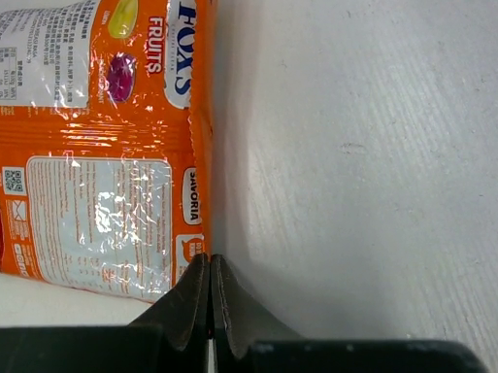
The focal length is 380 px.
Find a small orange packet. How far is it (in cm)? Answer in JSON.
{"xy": [72, 144], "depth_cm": 14.7}
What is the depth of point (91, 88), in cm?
14.2
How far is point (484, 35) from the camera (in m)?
0.115
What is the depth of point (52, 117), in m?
0.147
